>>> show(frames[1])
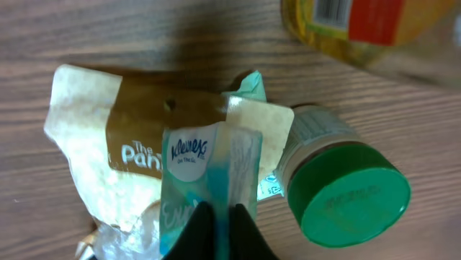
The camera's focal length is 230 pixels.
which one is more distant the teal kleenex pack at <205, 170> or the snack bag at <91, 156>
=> The snack bag
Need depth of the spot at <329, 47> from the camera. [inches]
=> About 4.6 inches
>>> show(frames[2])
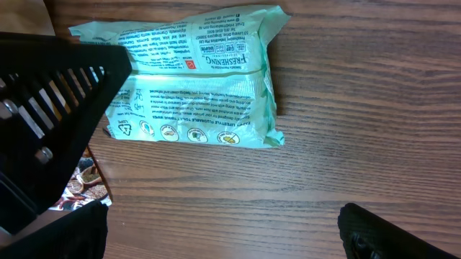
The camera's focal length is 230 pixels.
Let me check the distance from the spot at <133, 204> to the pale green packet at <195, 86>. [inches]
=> About 6.2 inches
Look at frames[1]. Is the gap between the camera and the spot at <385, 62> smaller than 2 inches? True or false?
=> False
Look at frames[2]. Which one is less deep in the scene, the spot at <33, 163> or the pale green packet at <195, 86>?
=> The spot at <33, 163>
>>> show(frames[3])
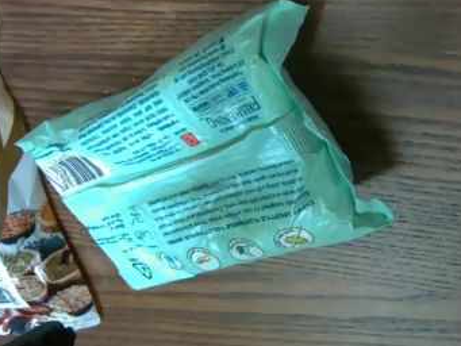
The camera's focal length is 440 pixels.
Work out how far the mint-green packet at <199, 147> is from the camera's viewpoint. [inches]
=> About 5.5 inches
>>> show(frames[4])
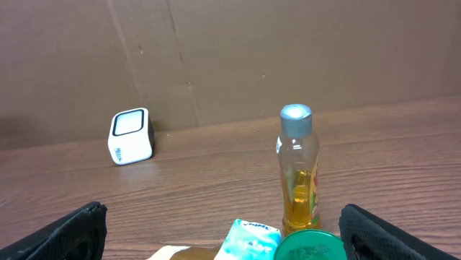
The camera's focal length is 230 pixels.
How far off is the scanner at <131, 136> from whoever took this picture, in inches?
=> About 20.2 inches
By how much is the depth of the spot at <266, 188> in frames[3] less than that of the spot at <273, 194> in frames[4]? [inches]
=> 9.0 inches
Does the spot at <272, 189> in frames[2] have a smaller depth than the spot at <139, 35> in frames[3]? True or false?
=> False
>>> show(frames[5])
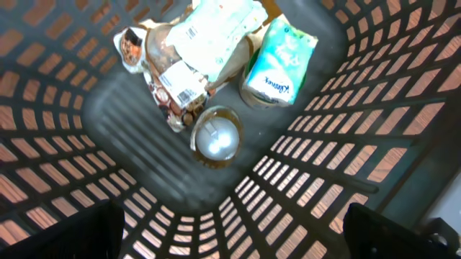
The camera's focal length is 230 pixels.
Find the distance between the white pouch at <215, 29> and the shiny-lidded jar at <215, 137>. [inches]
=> About 6.8 inches
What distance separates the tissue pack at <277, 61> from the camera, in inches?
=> About 8.9 inches
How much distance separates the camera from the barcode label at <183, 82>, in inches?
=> About 11.5 inches
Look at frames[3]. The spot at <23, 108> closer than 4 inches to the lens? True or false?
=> False
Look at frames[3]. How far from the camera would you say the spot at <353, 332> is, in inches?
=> About 7.3 inches
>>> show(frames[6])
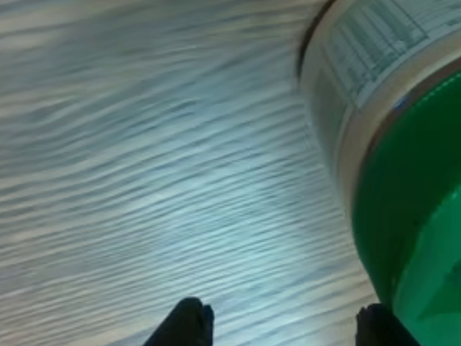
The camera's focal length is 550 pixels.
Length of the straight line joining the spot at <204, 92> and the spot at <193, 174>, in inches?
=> About 1.1 inches
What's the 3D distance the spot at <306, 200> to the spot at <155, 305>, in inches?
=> About 2.7 inches
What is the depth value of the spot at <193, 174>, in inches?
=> About 6.9 inches
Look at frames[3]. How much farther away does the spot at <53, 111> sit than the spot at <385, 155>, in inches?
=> About 1.7 inches
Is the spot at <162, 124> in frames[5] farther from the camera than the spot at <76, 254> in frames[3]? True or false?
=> True
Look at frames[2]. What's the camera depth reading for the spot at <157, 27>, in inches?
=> About 4.6 inches
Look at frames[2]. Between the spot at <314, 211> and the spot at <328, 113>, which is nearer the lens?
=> The spot at <328, 113>
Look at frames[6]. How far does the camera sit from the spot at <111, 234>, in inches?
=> About 7.3 inches
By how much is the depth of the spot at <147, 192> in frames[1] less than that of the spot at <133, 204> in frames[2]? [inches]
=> 2.5 inches
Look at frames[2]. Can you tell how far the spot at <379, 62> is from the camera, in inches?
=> About 4.8 inches
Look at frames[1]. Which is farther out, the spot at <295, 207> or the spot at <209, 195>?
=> The spot at <295, 207>
